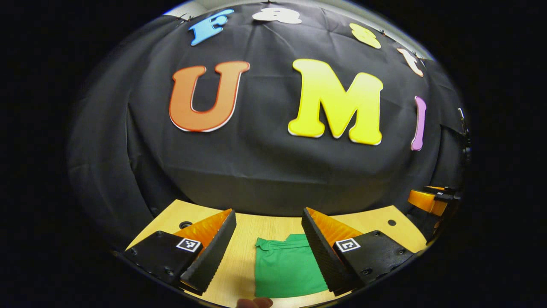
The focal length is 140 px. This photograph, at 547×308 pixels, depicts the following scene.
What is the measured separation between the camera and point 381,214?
0.424m

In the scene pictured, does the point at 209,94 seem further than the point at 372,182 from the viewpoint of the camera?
No

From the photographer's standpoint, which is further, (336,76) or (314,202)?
(314,202)

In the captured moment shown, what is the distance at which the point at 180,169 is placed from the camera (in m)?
0.416

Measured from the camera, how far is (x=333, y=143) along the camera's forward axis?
1.272ft

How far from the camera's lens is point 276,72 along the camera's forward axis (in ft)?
1.153

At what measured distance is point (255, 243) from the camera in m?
0.324

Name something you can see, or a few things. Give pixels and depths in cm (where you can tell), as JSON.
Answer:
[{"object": "green shirt", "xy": [287, 267]}, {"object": "wooden table", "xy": [247, 231], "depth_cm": 37.2}]

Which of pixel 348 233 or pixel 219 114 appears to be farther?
pixel 219 114

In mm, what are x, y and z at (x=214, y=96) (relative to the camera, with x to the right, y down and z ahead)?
(-187, -220, 369)

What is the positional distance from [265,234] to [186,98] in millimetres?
573

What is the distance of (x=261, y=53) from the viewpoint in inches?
13.10

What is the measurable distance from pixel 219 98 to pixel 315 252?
0.458 m

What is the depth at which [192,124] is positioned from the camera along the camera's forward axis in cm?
38.6

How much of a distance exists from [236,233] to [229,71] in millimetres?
589

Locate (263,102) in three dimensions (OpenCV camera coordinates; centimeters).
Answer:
(-2.8, -18.0, 37.5)

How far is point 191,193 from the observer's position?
0.444 metres

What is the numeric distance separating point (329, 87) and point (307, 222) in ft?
1.375
